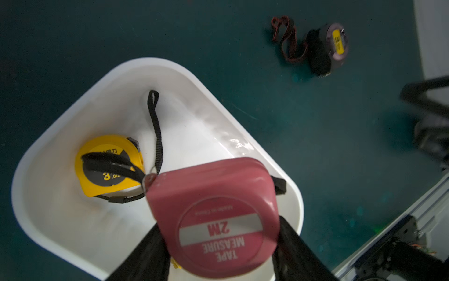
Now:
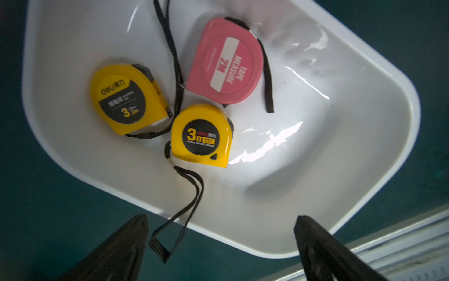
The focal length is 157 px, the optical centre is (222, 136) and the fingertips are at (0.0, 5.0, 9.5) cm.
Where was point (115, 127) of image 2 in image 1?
[86, 187]
